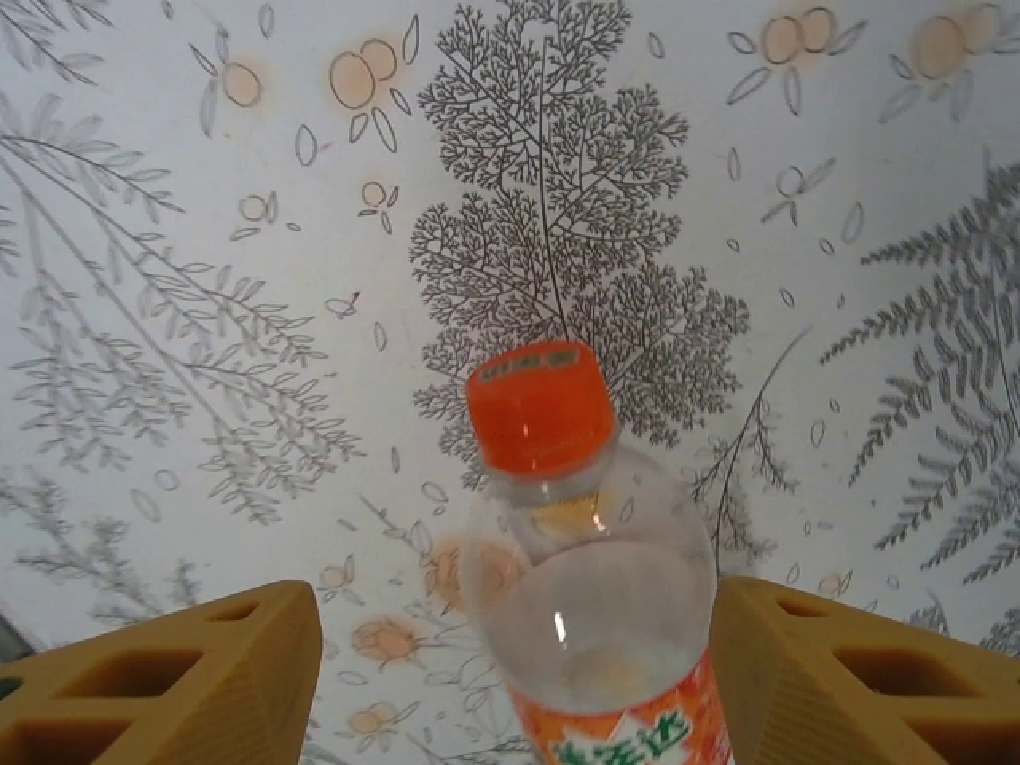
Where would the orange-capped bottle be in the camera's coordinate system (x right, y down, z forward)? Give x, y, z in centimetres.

[1.8, 4.3, 14.7]

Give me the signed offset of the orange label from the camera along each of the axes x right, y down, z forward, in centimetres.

[3.8, 8.0, 14.3]

